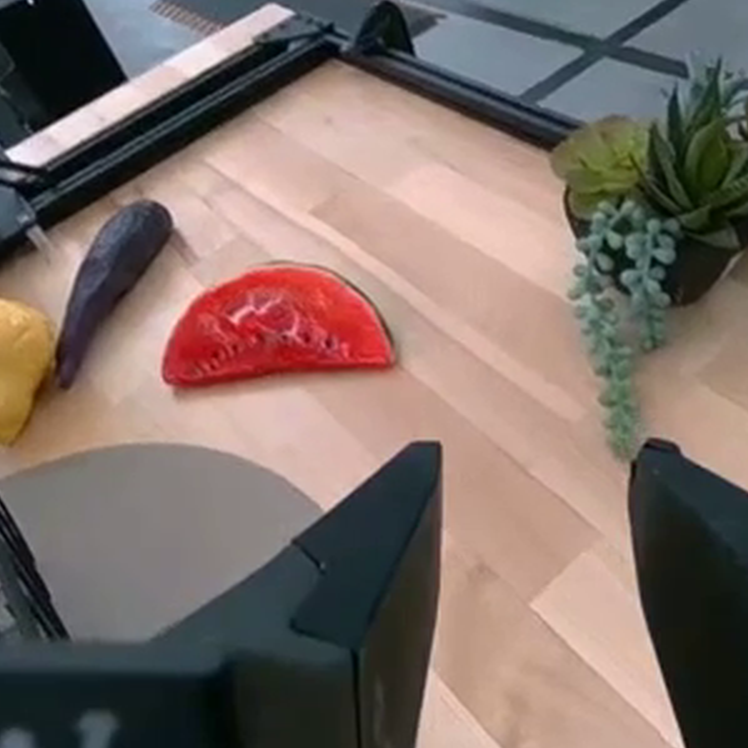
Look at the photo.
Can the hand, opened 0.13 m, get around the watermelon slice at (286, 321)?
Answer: Yes.
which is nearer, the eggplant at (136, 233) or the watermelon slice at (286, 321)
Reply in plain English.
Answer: The watermelon slice, I think.
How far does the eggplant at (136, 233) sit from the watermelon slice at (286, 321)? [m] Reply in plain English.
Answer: Looks like 0.196 m.
